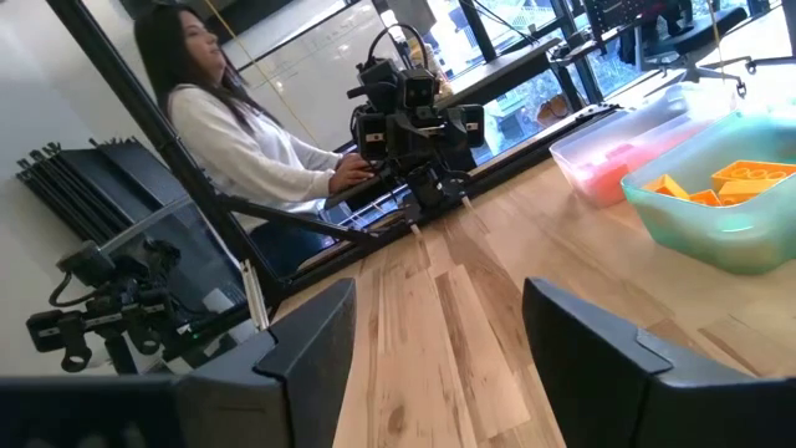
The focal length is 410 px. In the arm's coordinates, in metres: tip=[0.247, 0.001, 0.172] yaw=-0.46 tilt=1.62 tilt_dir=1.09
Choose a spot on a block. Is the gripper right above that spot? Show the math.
Block: at (667, 184)
Going straight down, the gripper lands: below the picture
Error right in the picture: about 0.184 m
Error up in the picture: about 0.256 m
Picture right, in the arm's axes = (cos(yaw), sin(yaw)) = (cos(-0.46), sin(-0.46)) = (0.896, -0.444)
Picture up, in the arm's axes = (-sin(yaw), cos(yaw)) = (0.444, 0.896)
Move = error right * picture right + error up * picture up = 0.184 * (0.896, -0.444) + 0.256 * (0.444, 0.896) = (0.279, 0.148) m
Target = tip + move = (0.247, 0.001) + (0.279, 0.148) = (0.526, 0.149) m
Distance to move = sqrt(0.279^2 + 0.148^2) = 0.316 m
Lined up (within 0.02 m)? 0.316 >= 0.02, so no
